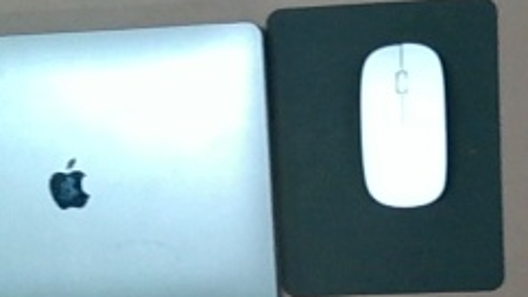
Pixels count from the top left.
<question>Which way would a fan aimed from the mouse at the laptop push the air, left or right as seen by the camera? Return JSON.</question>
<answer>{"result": "left"}</answer>
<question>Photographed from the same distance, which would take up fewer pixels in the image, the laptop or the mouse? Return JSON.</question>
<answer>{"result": "the mouse"}</answer>
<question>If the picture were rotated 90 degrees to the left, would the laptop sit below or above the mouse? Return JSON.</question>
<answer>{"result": "below"}</answer>
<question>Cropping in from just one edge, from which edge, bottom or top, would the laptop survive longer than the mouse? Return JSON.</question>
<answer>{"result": "top"}</answer>
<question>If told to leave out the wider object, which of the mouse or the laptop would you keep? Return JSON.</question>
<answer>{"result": "the mouse"}</answer>
